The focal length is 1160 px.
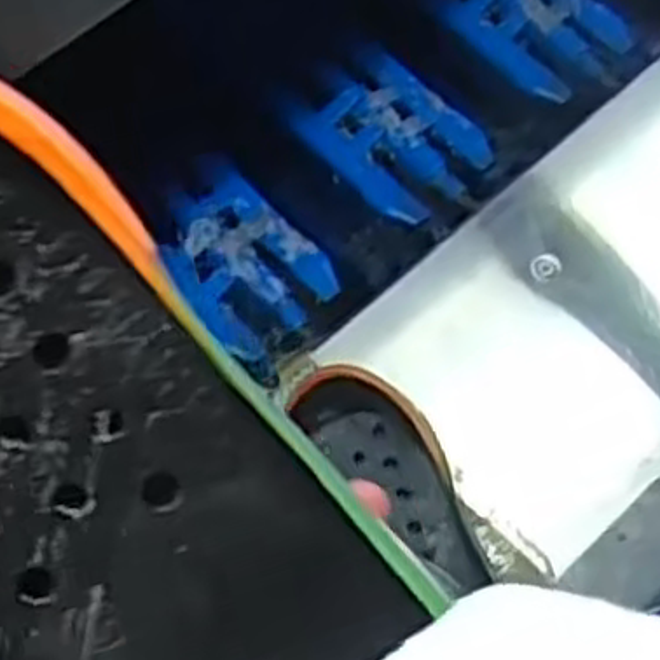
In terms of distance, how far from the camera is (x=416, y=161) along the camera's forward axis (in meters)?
0.77

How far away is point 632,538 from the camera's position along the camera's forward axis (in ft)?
2.07

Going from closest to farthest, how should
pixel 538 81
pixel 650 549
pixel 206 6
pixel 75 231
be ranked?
pixel 75 231 < pixel 650 549 < pixel 538 81 < pixel 206 6

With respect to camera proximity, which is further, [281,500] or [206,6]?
[206,6]

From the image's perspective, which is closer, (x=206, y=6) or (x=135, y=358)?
(x=135, y=358)

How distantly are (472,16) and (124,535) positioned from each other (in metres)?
0.66

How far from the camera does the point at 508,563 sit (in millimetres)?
642

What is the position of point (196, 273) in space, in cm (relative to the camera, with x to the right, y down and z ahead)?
(-8.3, -3.5, 73.0)

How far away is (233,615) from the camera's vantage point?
0.850 ft

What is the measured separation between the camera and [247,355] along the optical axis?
0.71 metres

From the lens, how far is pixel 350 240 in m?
0.95

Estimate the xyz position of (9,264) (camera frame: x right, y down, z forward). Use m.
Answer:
(-0.066, -0.013, 0.244)

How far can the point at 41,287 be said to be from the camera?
0.24m

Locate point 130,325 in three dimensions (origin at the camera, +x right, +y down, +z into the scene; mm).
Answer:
(-42, -1, 247)

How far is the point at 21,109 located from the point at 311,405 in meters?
0.41

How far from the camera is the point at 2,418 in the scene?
0.25 metres

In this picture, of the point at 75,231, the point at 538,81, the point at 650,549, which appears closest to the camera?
the point at 75,231

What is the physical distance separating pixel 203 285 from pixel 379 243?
0.773 ft

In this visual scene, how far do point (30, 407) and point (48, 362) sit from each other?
0.01m

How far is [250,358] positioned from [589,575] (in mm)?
237

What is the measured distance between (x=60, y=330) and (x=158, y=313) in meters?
0.02

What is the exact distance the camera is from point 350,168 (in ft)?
2.55

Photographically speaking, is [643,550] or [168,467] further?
[643,550]
